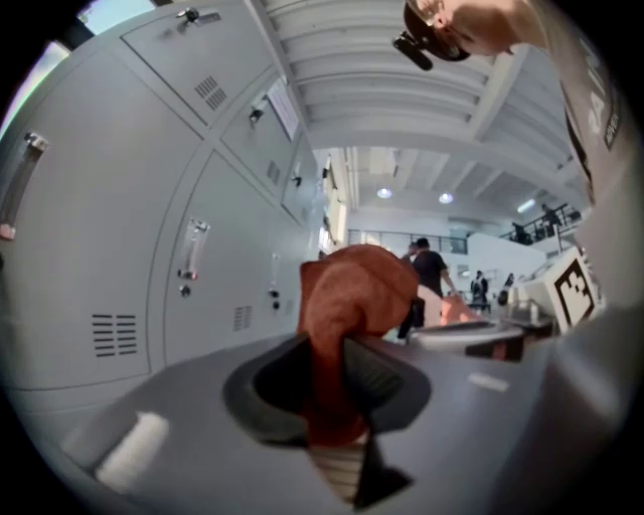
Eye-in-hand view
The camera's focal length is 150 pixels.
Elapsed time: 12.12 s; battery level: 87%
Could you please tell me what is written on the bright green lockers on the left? The lockers are grey, not green.
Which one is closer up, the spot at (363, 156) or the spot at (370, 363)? The spot at (370, 363).
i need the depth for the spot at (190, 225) Roughly 21.5 centimeters.
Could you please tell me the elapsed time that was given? 12.12 s
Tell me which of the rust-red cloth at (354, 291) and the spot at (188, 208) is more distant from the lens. The spot at (188, 208).
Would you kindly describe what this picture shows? A gripper holds a reddish-brown cloth beside a row of grey lockers in a large white room, with a person wearing a cap close by and other people in the background.
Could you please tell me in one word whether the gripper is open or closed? Closed
